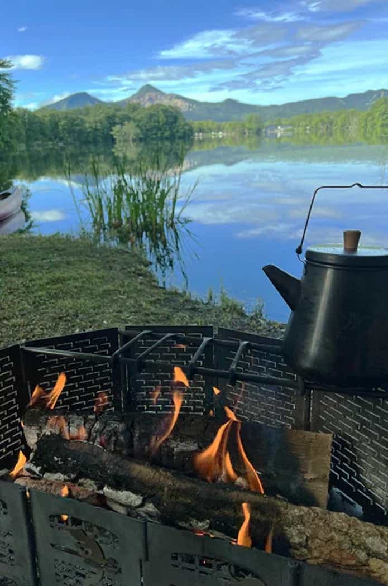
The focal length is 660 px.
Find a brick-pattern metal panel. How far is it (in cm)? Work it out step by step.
Position in the image: (260, 395)
Endpoints: (219, 329), (295, 428)
Size in pixels = √((295 - 219)² + (428 - 329)²) = 125 px
True size ≈ 17.3 cm
Distance from the camera = focal length × true size / size in pixels = 660 × 17.3 / 125 = 91.3 cm
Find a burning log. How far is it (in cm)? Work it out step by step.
Position in the image: (197, 433)
Endpoints: (25, 414), (328, 469)
Size in pixels = √((328 - 25)² + (469 - 414)²) = 308 px
True size ≈ 38.9 cm
Distance from the camera = focal length × true size / size in pixels = 660 × 38.9 / 308 = 83.4 cm
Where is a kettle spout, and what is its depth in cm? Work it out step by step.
Position in the image: (284, 284)
Endpoints: (268, 264), (297, 301)
Size in pixels = √((297 - 268)² + (301 - 264)²) = 47 px
True size ≈ 5.1 cm
Distance from the camera = focal length × true size / size in pixels = 660 × 5.1 / 47 = 71.6 cm
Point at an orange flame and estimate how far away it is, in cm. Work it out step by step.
Position in the image: (248, 465)
Endpoints: (237, 422), (262, 494)
Size in pixels = √((262 - 237)² + (494 - 422)²) = 76 px
True size ≈ 9.3 cm
Distance from the camera = focal length × true size / size in pixels = 660 × 9.3 / 76 = 80.8 cm
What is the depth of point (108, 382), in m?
0.975
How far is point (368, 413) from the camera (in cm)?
80.4
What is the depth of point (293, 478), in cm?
79.2
